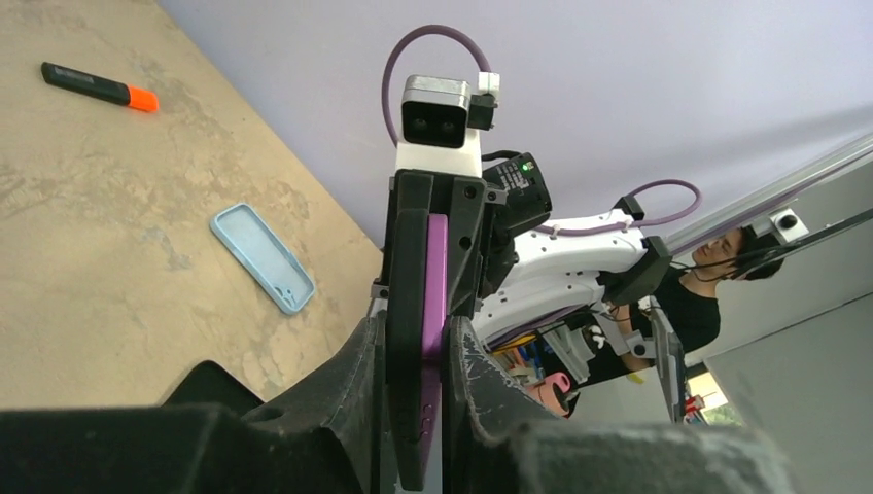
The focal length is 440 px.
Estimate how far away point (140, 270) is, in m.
0.418
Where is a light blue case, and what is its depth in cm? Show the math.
Location: (238, 225)
Edge pixels: (224, 211), (305, 303)
Span in pixels = √((305 - 224)² + (303 - 211)²) = 123 px
Actual span ≈ 15.3 cm
Distance = focal length × actual span / span in pixels = 440 × 15.3 / 123 = 54.7 cm
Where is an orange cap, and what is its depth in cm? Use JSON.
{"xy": [143, 98], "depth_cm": 51.0}
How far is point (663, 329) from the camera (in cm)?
79.4
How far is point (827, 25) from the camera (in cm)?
62.8
